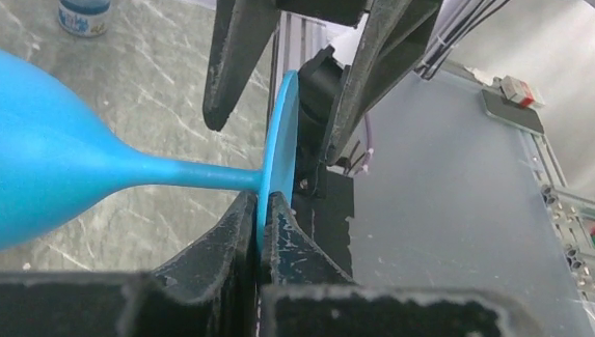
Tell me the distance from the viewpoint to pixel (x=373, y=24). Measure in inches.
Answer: Somewhere near 5.7 inches.
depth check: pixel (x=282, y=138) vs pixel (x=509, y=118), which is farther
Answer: The more distant is pixel (x=509, y=118).
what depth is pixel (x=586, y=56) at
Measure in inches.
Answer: 45.0 inches.
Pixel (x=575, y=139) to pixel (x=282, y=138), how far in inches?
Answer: That's roughly 61.2 inches.
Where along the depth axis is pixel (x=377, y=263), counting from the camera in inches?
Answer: It's roughly 22.6 inches from the lens.
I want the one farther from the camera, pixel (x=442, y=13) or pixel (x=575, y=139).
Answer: Pixel (x=575, y=139) is more distant.
